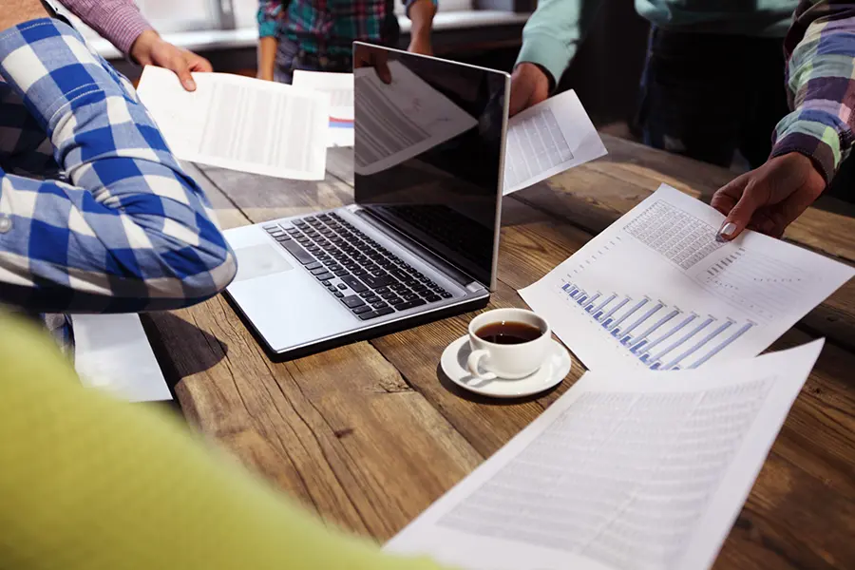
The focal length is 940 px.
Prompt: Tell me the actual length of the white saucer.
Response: Approx. 123 mm.

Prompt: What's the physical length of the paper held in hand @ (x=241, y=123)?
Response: Approx. 264 mm.

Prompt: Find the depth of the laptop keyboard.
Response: Approx. 1119 mm.

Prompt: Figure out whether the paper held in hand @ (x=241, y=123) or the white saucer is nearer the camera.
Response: The white saucer.

